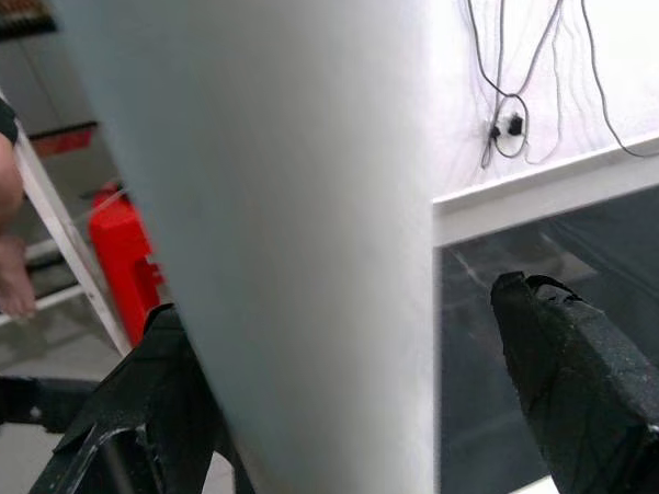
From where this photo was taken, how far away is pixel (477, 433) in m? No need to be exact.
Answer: Around 0.22 m.
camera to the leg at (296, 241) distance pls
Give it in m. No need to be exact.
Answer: Around 0.06 m.
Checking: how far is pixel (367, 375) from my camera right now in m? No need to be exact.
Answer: Around 0.06 m.
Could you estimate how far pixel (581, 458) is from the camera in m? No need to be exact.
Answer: Around 0.07 m.
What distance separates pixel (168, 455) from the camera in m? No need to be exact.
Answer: Around 0.06 m.
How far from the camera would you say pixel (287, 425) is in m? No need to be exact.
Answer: Around 0.06 m.
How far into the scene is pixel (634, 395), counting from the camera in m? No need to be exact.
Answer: Around 0.06 m.
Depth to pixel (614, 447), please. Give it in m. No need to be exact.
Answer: Around 0.06 m.
